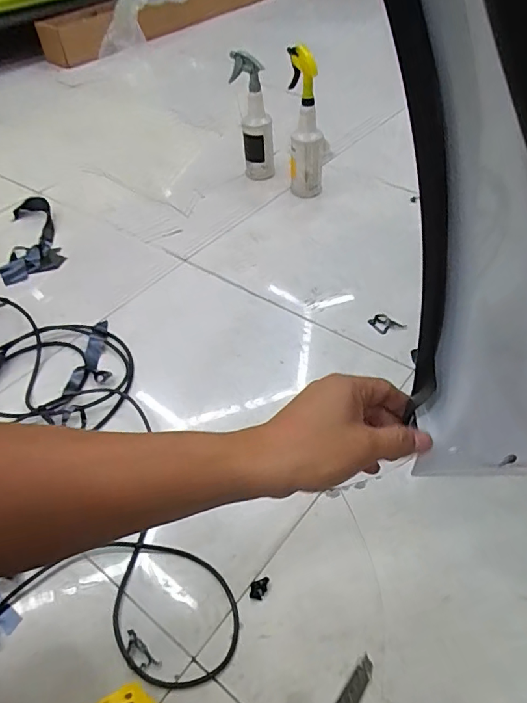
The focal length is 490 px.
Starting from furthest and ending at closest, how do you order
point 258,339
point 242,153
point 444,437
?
point 242,153
point 258,339
point 444,437

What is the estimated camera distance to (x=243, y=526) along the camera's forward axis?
0.722m

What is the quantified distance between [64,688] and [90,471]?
49.5 cm

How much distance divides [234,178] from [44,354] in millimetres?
782

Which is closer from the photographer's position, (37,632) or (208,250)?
(37,632)

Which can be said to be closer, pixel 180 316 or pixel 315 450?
pixel 315 450

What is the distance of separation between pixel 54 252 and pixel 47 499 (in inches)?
44.27

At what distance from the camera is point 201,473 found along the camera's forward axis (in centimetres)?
30.0

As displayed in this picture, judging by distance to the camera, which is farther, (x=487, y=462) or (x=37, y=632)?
(x=37, y=632)

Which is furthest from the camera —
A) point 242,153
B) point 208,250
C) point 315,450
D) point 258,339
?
point 242,153

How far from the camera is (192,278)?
1.161 metres

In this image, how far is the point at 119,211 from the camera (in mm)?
1408

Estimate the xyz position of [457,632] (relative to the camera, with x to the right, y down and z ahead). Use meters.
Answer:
(0.249, 0.359, 0.613)

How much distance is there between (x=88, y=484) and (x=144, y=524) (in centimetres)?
4.7

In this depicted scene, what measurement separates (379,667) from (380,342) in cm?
60.2

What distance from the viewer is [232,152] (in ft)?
5.038

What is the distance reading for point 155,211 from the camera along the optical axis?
1390mm

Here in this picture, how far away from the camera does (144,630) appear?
0.636 m

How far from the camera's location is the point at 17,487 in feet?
0.940

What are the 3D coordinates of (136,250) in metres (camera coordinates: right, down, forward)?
(-0.326, -0.258, 1.283)

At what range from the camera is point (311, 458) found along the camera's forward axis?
0.973 feet

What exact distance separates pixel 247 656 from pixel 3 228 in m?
1.315

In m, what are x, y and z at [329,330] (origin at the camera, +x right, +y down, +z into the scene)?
(0.140, -0.044, 1.043)
